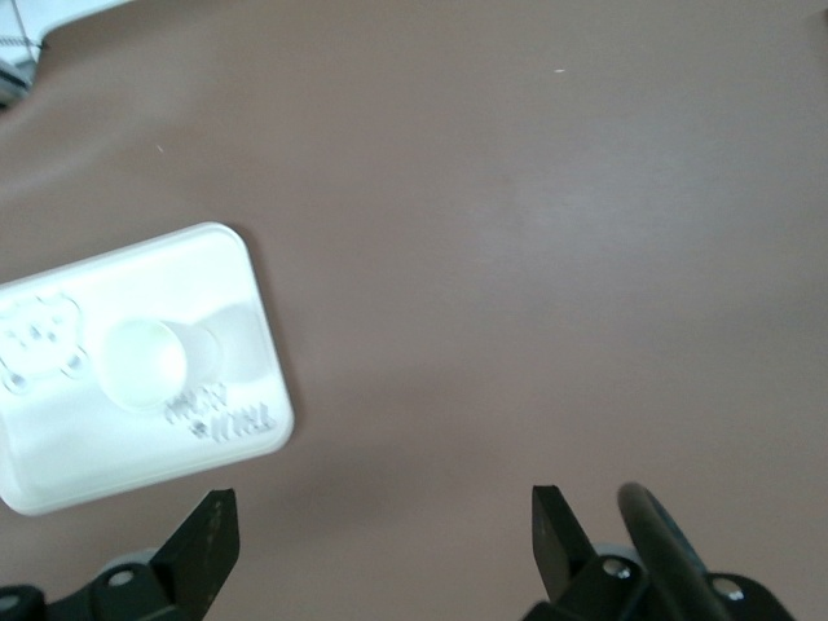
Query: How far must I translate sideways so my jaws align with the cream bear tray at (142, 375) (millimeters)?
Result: Roughly 229 millimetres to the left.
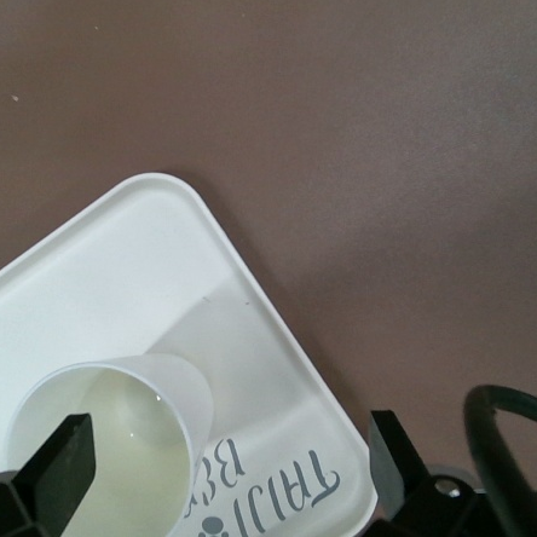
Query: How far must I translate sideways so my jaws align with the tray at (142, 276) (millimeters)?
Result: Roughly 56 millimetres to the left.
